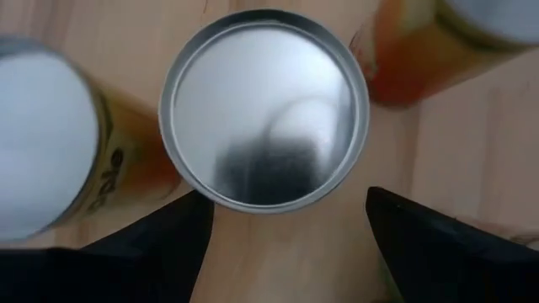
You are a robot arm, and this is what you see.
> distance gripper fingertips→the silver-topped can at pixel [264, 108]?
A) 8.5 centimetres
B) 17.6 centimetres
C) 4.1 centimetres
C
